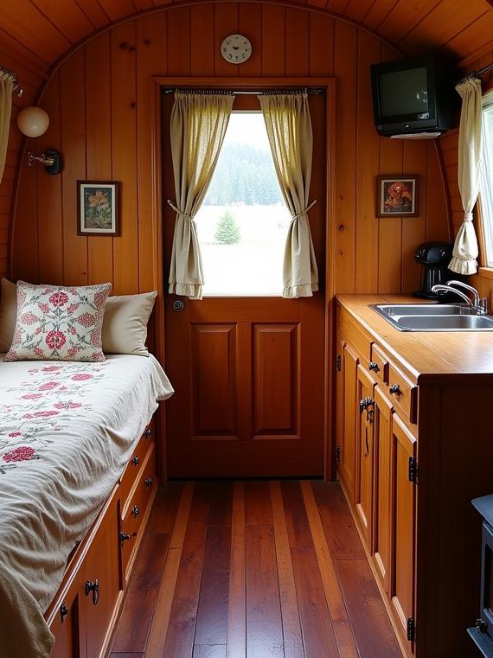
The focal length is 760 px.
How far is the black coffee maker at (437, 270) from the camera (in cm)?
410.2
